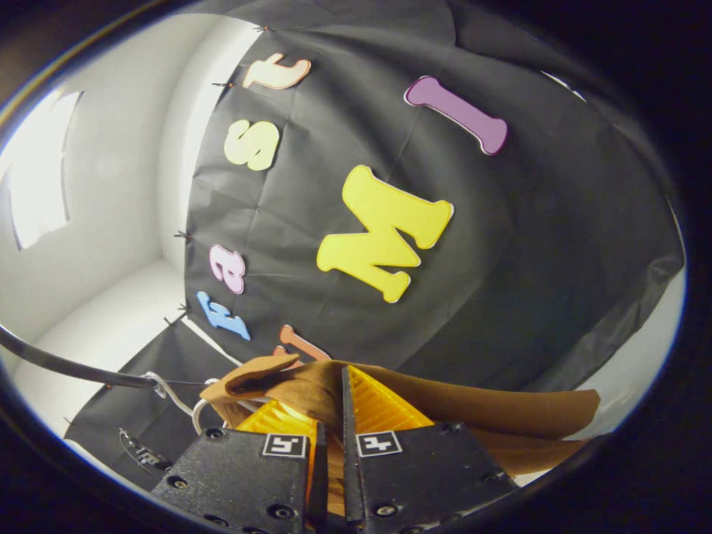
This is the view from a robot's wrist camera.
### Say the depth of point (386, 206). Give it in millimetres. Just the number.
593

### Is point (440, 362) farther from the camera than point (276, 306), or is it the other way around?
point (276, 306)

### From this vantage point, how far off is point (243, 211) in millimetres? Just the number.
752

### Report the point-to-point distance between point (243, 211) and point (211, 283). Give it in millimetres. Just the number.
437

### Is it point (211, 283) or point (356, 351) that's closer to the camera?
point (356, 351)

### From this vantage point, how far off is point (498, 339) in millimetres? Just the number.
636

